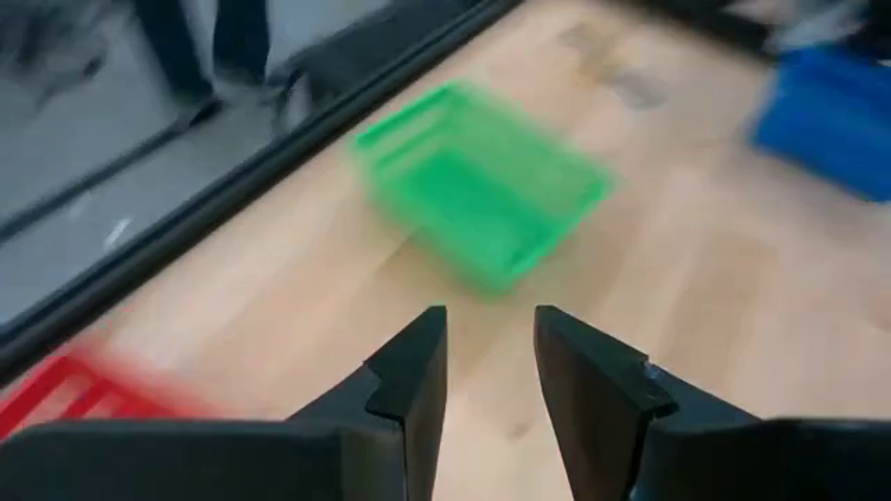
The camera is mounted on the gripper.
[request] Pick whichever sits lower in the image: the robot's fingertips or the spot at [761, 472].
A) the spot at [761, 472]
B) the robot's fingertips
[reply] A
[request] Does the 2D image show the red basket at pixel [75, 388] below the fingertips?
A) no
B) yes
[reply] B
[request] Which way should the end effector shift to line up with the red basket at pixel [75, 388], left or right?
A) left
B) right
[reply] A
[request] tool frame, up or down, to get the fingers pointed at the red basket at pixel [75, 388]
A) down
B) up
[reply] A
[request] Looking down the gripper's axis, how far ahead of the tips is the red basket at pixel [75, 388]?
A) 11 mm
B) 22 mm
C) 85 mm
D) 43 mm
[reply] C
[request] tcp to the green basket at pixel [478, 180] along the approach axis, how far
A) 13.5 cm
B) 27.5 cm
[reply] B
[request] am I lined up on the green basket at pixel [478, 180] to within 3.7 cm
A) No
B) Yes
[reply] B
